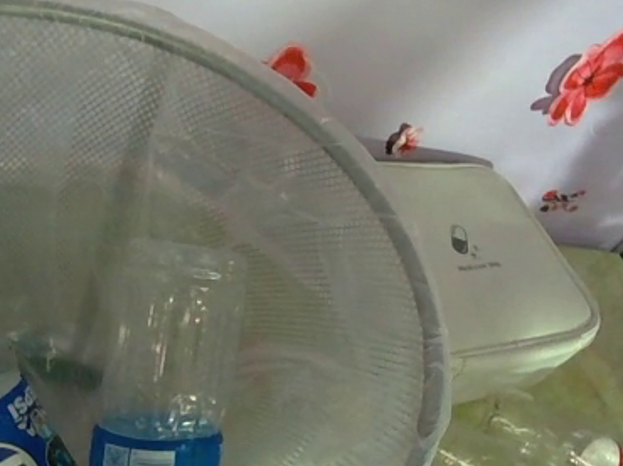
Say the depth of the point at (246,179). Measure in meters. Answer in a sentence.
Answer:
The estimated depth of the point at (246,179) from the camera is 0.333 meters.
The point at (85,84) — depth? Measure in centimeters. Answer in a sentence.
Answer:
In this image, the depth of the point at (85,84) is roughly 31.0 centimeters.
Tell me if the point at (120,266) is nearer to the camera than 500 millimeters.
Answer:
Yes.
